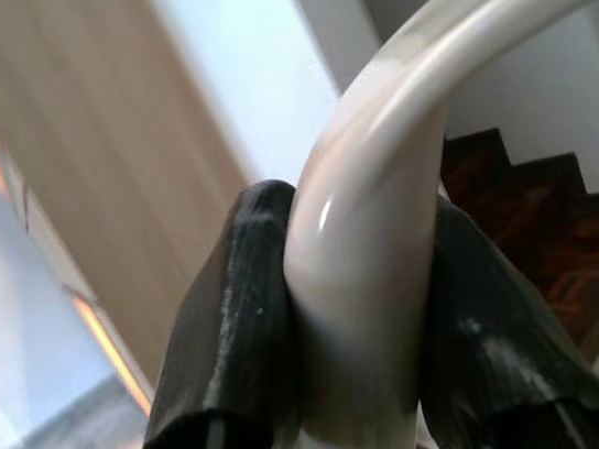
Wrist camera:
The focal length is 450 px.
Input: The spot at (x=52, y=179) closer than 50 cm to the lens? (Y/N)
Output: N
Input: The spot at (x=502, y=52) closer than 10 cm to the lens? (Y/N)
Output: Y
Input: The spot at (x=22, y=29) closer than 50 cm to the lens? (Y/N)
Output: N
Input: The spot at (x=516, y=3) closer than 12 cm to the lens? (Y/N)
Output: Y
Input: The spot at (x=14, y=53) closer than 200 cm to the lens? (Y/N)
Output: Y
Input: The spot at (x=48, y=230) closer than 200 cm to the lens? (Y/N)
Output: Y
